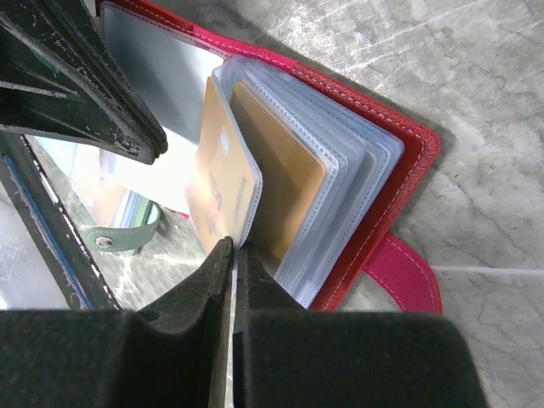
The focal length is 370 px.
Prompt: camera to the spot at pixel 214,100 distance pls
a) 279 mm
b) 570 mm
c) 136 mm
d) 67 mm
Response: c

Prompt: What's the distance to the spot at pixel 492,359 from the camera position?
a) 132 mm
b) 280 mm
c) 594 mm
d) 62 mm
Response: a

Prompt: what is distance of the spot at pixel 183,101 to the camera
a) 332 mm
b) 167 mm
c) 1319 mm
d) 662 mm
Response: b

Prompt: how far away is the spot at pixel 308,17 from the camera in this shot
a) 131 mm
b) 81 mm
Response: a

Prompt: How far apart, point to point, are the spot at pixel 429,205 and the spot at pixel 308,17?
a) 38 mm
b) 78 mm
c) 159 mm
Response: b

Prompt: How far is the spot at pixel 521,386 from where the picture was taken?
a) 271 mm
b) 62 mm
c) 129 mm
d) 29 mm
Response: c

Prompt: Give me the depth of the spot at pixel 429,205.
a) 235 mm
b) 128 mm
Response: b

